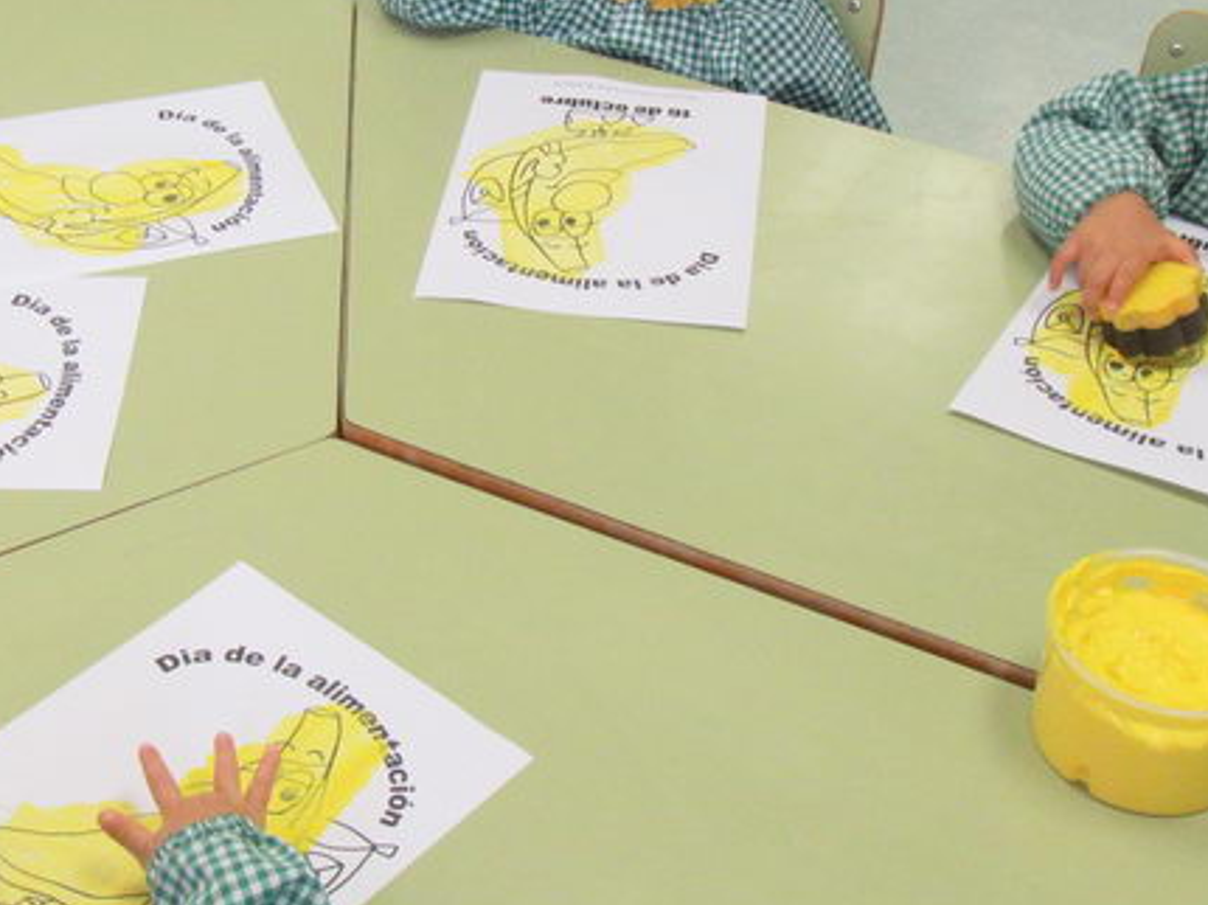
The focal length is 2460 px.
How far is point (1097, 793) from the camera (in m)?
1.07
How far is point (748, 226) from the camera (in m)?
1.40
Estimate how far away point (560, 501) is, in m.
1.21
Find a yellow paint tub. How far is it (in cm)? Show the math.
Position in the image: (1156, 681)
Opposite edges: (1139, 810), (1172, 555)
Span in pixels = sqrt((1172 - 1139)^2 + (810 - 555)^2) = 257 px
True span: about 11.1 cm
Distance = focal length * true span / span in pixels = 2460 * 11.1 / 257 = 106.2 cm
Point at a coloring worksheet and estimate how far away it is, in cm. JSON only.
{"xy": [181, 701], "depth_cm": 110.7}
